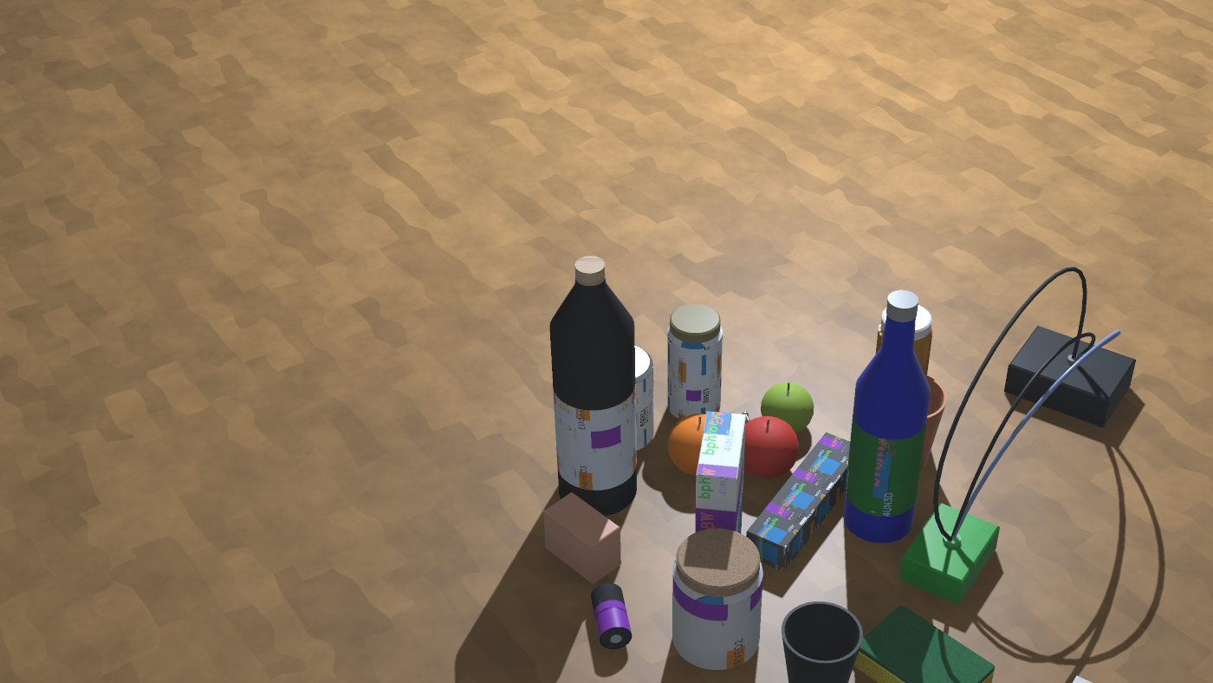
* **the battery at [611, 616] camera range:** 5.4 ft.
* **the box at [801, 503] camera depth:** 5.8 ft.
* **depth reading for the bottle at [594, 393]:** 5.5 ft.
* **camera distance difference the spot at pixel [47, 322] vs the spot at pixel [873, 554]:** 1.2 ft.
